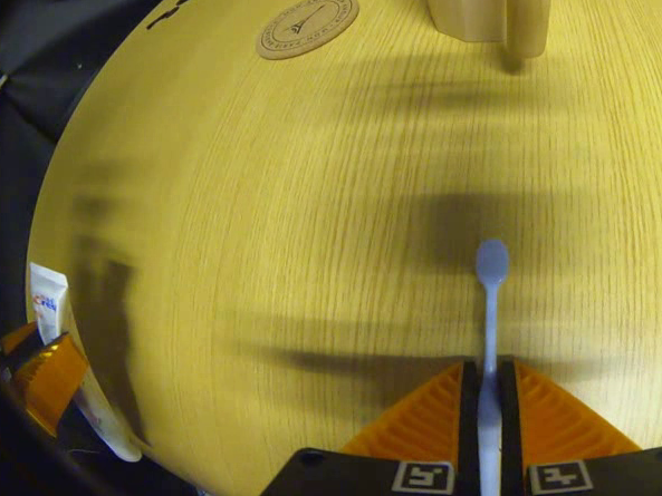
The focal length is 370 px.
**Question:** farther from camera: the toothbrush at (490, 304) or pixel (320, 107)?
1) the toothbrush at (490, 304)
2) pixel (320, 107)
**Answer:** 2

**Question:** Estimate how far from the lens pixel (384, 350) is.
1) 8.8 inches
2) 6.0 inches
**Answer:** 2

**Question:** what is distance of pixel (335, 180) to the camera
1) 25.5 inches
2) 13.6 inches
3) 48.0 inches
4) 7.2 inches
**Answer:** 4

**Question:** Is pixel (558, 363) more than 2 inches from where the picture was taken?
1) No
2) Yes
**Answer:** 2

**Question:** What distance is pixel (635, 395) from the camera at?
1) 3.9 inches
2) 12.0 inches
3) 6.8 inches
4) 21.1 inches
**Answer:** 1

